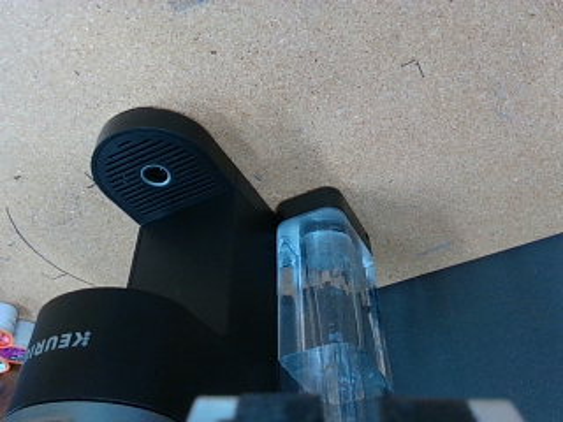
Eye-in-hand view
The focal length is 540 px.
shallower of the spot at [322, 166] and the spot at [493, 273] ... the spot at [322, 166]
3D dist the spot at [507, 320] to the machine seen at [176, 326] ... 40.7 cm
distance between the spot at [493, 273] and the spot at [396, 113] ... 26.5 cm
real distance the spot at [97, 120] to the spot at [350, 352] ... 31.1 cm
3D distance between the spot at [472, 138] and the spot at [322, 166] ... 14.8 cm
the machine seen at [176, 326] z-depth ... 36.7 cm
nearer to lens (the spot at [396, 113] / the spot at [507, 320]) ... the spot at [396, 113]
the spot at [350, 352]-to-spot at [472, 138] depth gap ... 7.4 cm
